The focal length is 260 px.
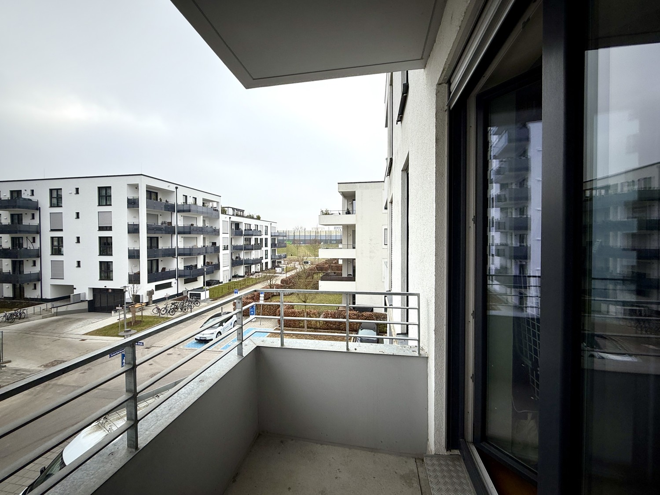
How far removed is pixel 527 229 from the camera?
4.02 feet

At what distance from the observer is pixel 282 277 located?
26250mm

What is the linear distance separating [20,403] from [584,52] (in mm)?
11718

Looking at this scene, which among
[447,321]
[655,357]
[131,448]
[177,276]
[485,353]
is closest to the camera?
[655,357]

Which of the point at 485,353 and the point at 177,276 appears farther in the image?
the point at 177,276

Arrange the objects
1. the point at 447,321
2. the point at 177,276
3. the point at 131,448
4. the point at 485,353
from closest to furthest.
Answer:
the point at 131,448 → the point at 485,353 → the point at 447,321 → the point at 177,276

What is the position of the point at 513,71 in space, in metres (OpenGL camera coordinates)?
(0.93, 0.90, -1.34)

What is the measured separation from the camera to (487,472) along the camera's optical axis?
1603 millimetres

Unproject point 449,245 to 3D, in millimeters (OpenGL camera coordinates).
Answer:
(848, 13, -1870)

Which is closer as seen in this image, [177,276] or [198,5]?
[198,5]

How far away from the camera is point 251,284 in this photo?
25359 mm

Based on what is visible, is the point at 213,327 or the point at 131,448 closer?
the point at 131,448

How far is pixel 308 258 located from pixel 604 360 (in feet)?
72.9

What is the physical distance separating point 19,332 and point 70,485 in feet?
40.8

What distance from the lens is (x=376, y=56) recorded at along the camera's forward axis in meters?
2.05

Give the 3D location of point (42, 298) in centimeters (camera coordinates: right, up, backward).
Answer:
(-1415, -251, -1296)

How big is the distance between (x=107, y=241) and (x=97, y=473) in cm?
2044

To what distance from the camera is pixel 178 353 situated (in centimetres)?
1120

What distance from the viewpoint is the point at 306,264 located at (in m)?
20.4

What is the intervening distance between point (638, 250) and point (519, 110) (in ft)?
3.46

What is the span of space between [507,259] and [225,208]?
2823cm

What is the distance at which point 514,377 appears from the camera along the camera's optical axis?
1.33m

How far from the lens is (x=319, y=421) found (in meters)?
2.65
